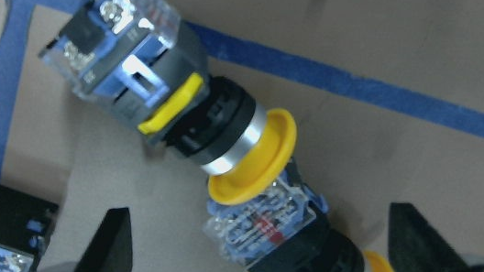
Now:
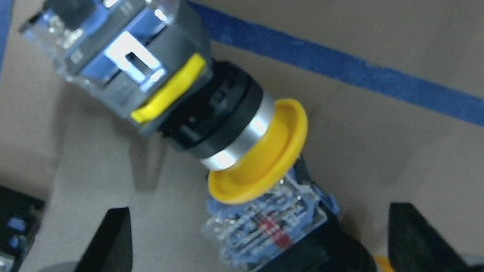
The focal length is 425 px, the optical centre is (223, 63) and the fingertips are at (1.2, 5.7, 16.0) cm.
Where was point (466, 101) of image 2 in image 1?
[444, 107]
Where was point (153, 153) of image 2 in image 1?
[158, 159]
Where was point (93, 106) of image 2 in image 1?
[104, 118]
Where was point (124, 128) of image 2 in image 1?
[131, 137]
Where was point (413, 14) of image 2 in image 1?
[393, 30]
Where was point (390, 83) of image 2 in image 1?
[374, 93]
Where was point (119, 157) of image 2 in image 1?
[127, 163]
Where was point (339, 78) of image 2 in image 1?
[326, 88]
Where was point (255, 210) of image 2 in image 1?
[251, 210]
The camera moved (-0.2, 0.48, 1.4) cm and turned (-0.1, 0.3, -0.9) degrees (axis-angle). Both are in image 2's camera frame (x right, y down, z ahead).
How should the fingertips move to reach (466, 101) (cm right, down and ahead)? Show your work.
Match in image 1: (444, 107)
Lens distortion: small
Without the rotation = (444, 107) rotated by (0.1, -0.3, 0.9) degrees = (440, 110)
Shift in x = 440 - 466 = -26 px
Pixels from centre = 440 - 223 = 217 px
Depth = (focal length * move right - pixels from centre * move ahead) / shift = (425 * (-0.2) - 217 * 1.4) / (-26) = (-85 - 303.8) / (-26) = -388.8 / (-26) = 15.0 cm
Right of the camera = (x - centre x) * depth / focal length = (466 - 223) * 15.0 / 425 = 8.6 cm
Down from the camera = (y - centre y) * depth / focal length = (101 - 63) * 15.0 / 425 = 1.3 cm
From the fingertips = (right, down, depth) - fingertips = (8.6, 1.3, 15.0) - (1.2, 5.7, 16.0) = (7.4, -4.4, -1.0) cm
Between the fingers? no
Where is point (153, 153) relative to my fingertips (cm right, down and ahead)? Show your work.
Match in image 1: (158, 159)
Lens distortion: small
Without the rotation = (158, 159) rotated by (0.1, -0.3, 0.9) degrees = (154, 157)
Shift in y = 157 - 153 = 4 px, too small to triangulate
Depth by eye ≈ 15.4 cm
Right of the camera = (x - centre x) * depth / focal length = (153 - 223) * 15.4 / 425 = -2.5 cm
Down from the camera = (y - centre y) * depth / focal length = (153 - 63) * 15.4 / 425 = 3.3 cm
From the fingertips = (right, down, depth) - fingertips = (-2.5, 3.3, 15.4) - (1.2, 5.7, 16.0) = (-3.7, -2.4, -0.6) cm
Between the fingers? no
